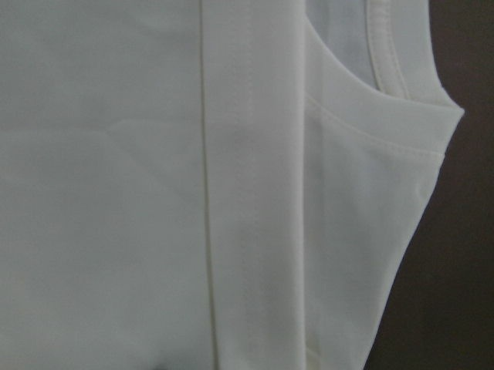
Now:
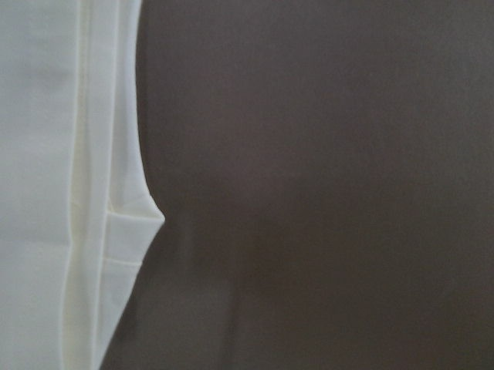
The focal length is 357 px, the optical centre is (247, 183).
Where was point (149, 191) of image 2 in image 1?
[443, 82]
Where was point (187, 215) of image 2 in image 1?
[479, 108]
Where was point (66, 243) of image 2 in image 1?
[375, 134]
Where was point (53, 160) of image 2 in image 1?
[360, 50]
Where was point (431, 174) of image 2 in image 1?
out of view
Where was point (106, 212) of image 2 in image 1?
[410, 102]
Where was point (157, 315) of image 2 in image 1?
[455, 213]
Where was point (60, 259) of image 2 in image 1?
[370, 149]
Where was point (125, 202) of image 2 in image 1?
[426, 92]
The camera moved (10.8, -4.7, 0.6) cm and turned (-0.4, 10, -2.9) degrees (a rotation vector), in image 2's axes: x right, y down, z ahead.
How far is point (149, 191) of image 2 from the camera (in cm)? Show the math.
Same point in image 1: (443, 82)
Lens distortion: small
With the camera's turn undone = (443, 82) rotated by (0.4, -10, 2.9) degrees = (373, 95)
Shift in x = 373 - 149 = 224 px
Pixels from centre = 373 - 247 = 126 px
Depth = (focal length * move right - pixels from centre * move ahead) / shift = (357 * 10.8 - 126 * 0.6) / 224 = (3855.6 - 75.6) / 224 = 3780 / 224 = 16.9 cm
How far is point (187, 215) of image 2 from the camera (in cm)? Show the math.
Same point in image 1: (479, 108)
Lens distortion: small
With the camera's turn undone = (479, 108) rotated by (0.4, -10, 2.9) degrees = (402, 122)
Shift in x = 402 - 187 = 215 px
Pixels from centre = 402 - 247 = 155 px
Depth = (focal length * move right - pixels from centre * move ahead) / shift = (357 * 10.8 - 155 * 0.6) / 215 = (3855.6 - 93) / 215 = 3762.6 / 215 = 17.5 cm
